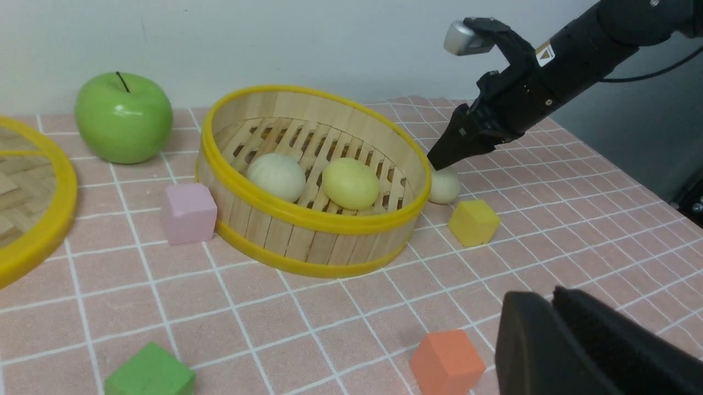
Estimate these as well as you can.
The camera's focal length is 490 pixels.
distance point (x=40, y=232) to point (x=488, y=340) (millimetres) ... 357
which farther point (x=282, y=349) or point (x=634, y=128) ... point (x=634, y=128)
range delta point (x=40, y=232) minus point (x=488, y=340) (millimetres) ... -77
